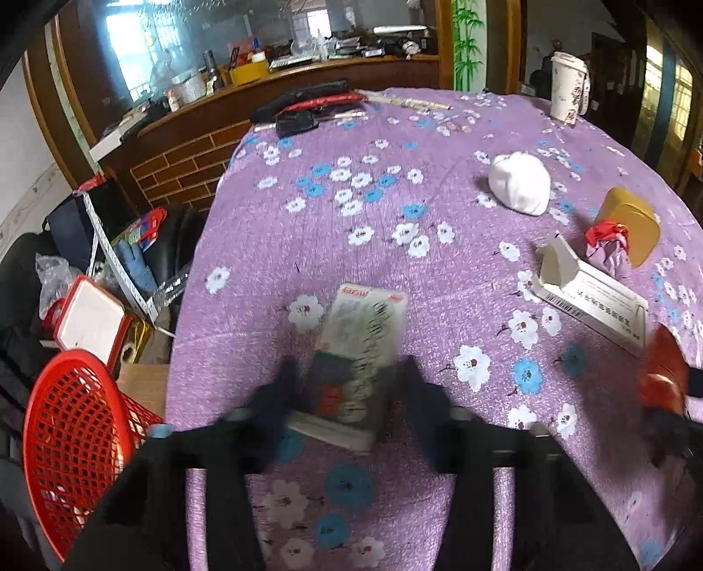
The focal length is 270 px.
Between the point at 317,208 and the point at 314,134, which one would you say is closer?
the point at 317,208

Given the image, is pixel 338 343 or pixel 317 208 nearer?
pixel 338 343

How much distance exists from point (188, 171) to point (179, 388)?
2.752ft

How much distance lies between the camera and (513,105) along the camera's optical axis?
0.445 meters

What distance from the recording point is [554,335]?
5.45 inches

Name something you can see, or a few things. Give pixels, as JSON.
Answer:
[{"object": "sofa", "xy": [26, 281]}, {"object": "red mesh basket", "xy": [70, 444]}]

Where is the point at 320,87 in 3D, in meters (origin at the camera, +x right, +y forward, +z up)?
(-0.054, 0.387, 0.374)

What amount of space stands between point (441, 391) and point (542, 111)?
2.433ft

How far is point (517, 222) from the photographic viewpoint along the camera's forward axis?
0.664 ft

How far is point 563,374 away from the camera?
0.122 metres

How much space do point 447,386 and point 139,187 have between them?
3.697 feet

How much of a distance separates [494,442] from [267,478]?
11.2 cm

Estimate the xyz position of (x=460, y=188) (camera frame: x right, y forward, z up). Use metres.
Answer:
(0.108, 0.235, 0.101)

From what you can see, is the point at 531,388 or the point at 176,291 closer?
the point at 531,388

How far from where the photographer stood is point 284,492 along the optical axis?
0.350 feet

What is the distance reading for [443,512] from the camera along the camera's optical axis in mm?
93

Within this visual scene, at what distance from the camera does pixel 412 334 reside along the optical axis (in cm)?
15.4

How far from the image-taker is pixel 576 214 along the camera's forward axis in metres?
0.204
